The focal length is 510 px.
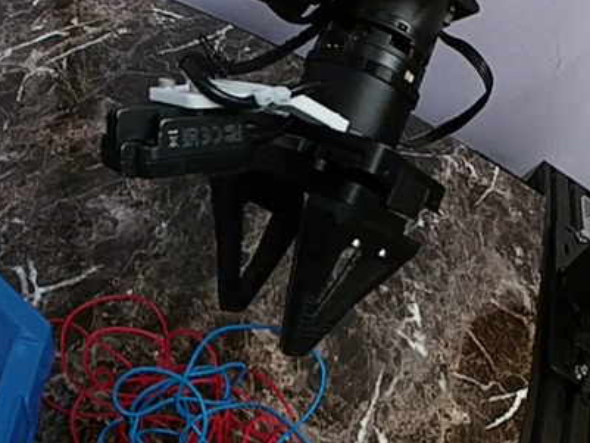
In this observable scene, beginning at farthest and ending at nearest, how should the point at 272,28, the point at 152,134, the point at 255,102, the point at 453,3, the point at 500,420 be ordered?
the point at 272,28 → the point at 500,420 → the point at 453,3 → the point at 255,102 → the point at 152,134

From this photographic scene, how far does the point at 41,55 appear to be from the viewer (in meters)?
0.427

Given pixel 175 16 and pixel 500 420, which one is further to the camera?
pixel 175 16

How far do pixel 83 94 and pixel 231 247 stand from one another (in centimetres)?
25.2

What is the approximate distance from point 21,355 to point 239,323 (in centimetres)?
14.3

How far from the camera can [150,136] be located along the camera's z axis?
0.163m

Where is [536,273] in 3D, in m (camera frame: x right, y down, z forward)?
(0.226, 0.046, 0.435)

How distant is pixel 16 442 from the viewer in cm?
18.4

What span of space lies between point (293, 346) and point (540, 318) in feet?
0.885

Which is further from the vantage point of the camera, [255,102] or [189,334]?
[189,334]

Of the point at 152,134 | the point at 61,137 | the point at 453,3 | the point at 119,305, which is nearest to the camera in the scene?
the point at 152,134

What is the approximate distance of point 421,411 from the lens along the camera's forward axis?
0.306 meters

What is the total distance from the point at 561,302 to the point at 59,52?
52.2 cm

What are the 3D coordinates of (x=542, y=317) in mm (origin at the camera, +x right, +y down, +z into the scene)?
(216, 80, 400)

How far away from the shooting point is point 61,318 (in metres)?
0.272

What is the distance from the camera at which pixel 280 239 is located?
0.876 ft

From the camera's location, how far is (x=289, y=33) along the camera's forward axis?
611 millimetres

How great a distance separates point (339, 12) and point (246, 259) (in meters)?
0.178

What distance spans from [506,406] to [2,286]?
329 millimetres

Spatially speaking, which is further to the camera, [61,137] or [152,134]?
[61,137]

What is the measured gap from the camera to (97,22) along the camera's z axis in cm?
48.8

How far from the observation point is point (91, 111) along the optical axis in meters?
0.393

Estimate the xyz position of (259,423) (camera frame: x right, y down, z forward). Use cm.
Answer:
(-1.9, 11.4, 27.0)
